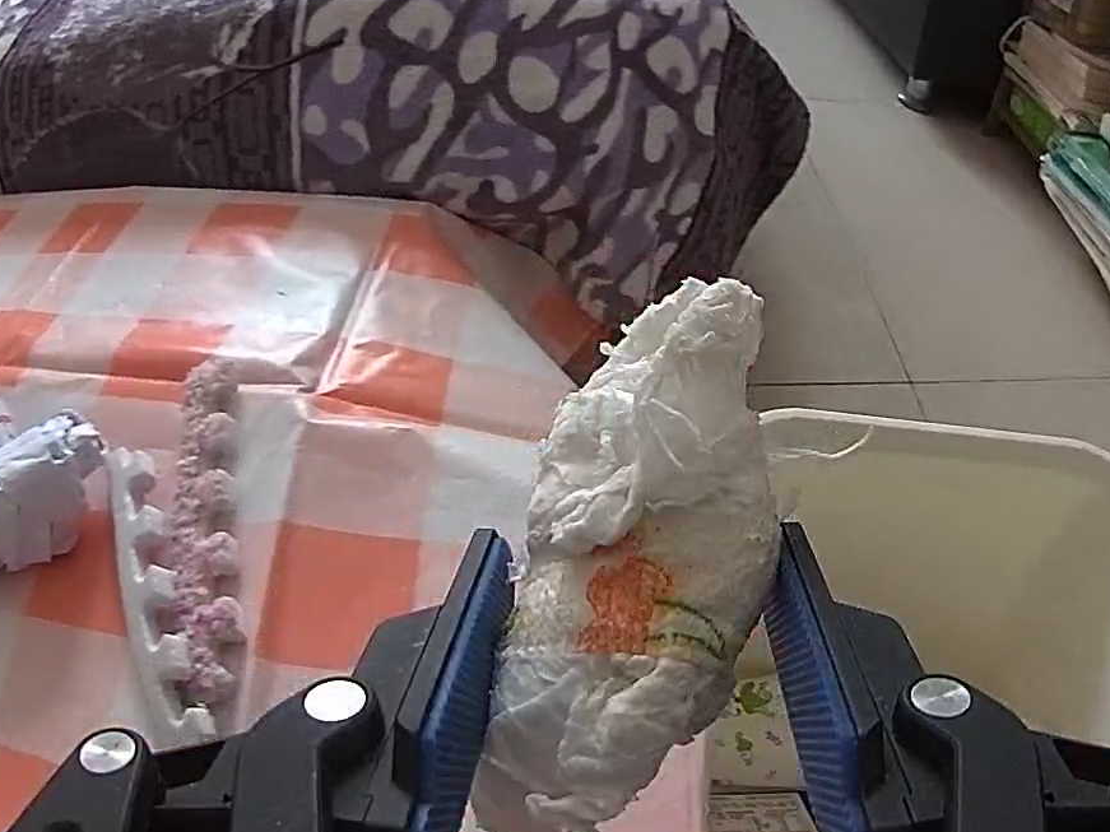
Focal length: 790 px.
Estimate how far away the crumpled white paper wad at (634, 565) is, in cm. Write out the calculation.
Real size ≈ 3.5 cm
Edges: (527, 543), (770, 593)
Size in the image = √((770 − 527)² + (593 − 543)²) = 248 px
Distance from the camera = focal length × real size ÷ size in the image = 790 × 3.5 ÷ 248 = 11.1 cm
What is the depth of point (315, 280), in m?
0.386
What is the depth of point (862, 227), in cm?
93.1
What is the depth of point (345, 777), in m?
0.068
